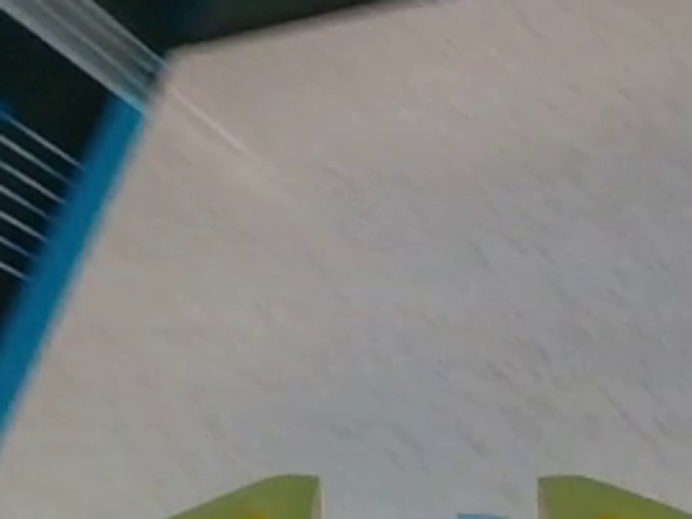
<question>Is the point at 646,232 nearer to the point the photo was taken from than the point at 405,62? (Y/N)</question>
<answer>Y.</answer>
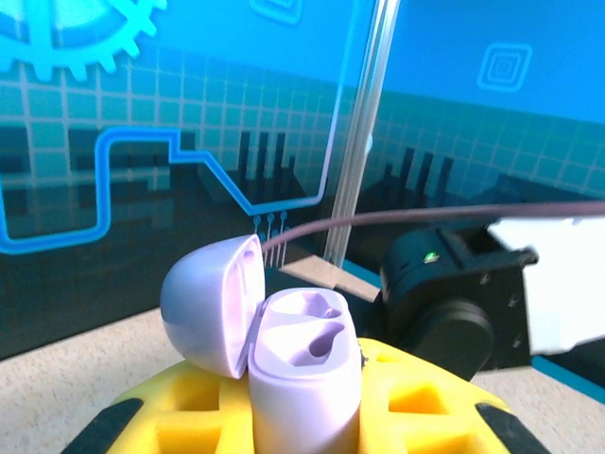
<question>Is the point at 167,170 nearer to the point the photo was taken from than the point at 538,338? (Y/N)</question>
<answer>N.</answer>
